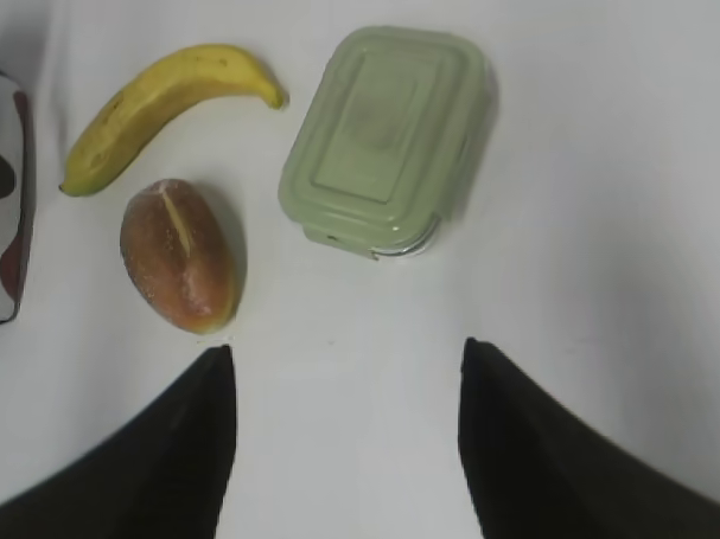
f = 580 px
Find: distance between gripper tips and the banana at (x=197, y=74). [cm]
approximately 38.7 cm
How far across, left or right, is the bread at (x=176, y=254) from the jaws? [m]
left: 0.103 m
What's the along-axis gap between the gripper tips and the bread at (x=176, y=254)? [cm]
approximately 24.1 cm
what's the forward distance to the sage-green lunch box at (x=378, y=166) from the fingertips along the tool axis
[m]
approximately 0.232 m
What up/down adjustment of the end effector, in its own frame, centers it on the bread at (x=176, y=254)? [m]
down: 0.075 m
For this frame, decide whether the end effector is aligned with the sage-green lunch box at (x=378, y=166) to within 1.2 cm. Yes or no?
no
